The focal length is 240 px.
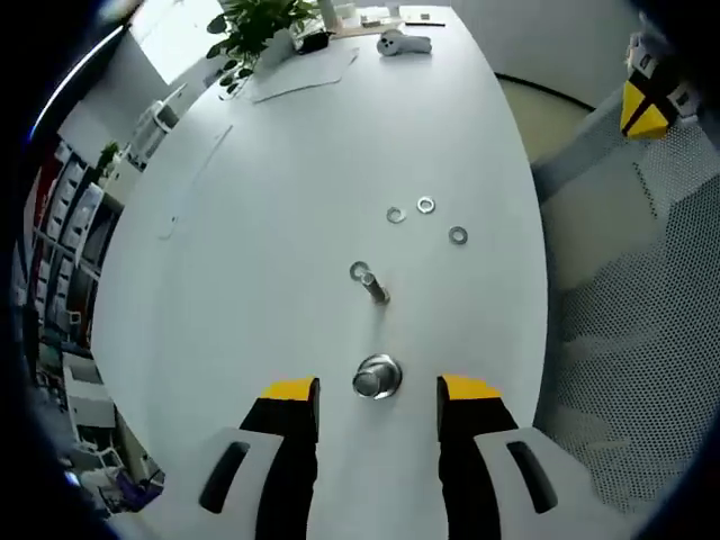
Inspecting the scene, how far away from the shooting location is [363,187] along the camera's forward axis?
0.260 meters

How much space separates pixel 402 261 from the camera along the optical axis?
22.4 cm

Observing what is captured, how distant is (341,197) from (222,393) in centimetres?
27.3

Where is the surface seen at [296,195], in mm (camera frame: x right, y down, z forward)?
(-97, -98, 277)

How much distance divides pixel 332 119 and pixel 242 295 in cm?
29.3

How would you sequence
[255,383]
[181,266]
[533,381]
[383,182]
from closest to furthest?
1. [533,381]
2. [255,383]
3. [383,182]
4. [181,266]

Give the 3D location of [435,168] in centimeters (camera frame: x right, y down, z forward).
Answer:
(7.2, -12.2, 25.2)

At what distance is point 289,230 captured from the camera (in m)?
0.261

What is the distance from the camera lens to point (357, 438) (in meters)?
0.179

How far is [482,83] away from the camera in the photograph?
305mm

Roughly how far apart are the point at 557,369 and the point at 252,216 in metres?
0.398

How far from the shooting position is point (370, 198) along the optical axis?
25.4 cm

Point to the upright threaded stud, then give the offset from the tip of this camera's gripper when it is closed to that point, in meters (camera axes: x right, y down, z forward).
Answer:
(375,288), offset (0.003, -0.039, 0.054)

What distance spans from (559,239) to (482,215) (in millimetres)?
105

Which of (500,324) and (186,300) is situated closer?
(500,324)

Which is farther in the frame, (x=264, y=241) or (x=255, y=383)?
(x=264, y=241)

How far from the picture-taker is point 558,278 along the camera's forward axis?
0.653ft

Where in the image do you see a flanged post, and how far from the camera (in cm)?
(377, 376), 13.4 cm

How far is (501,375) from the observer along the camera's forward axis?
0.572 feet
